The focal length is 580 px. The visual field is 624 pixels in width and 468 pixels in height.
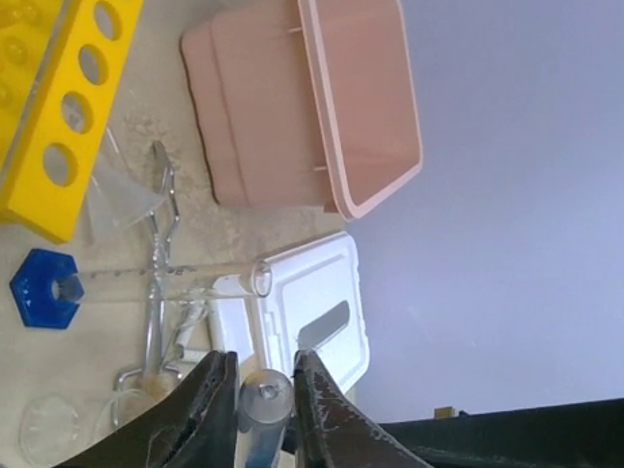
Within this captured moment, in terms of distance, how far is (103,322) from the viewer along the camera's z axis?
0.42 meters

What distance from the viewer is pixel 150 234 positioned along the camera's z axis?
47.9cm

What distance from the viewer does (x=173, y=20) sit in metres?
0.54

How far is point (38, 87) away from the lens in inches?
11.45

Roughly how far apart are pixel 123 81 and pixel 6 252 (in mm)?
177

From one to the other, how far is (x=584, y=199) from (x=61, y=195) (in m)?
0.67

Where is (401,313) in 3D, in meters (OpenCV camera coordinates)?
(0.131, 0.118, 0.858)

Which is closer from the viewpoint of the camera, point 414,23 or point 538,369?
point 538,369

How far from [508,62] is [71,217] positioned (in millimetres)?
688

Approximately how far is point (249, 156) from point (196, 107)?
0.250 ft

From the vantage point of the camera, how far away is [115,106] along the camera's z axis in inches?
17.82

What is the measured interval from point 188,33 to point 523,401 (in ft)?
2.02

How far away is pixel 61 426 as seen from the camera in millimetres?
378

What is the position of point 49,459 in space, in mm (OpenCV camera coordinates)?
(-172, 147, 366)

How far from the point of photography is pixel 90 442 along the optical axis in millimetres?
399

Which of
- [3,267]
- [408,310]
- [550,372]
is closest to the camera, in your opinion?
[3,267]

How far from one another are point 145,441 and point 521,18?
2.786ft

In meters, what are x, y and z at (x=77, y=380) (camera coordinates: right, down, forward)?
(-0.164, 0.102, 0.395)

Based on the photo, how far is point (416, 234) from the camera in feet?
2.80

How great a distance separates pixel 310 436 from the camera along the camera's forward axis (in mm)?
86

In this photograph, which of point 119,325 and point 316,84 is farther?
point 316,84

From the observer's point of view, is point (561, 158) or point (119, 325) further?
point (561, 158)

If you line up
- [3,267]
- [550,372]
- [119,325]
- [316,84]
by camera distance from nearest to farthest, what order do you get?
1. [3,267]
2. [119,325]
3. [316,84]
4. [550,372]
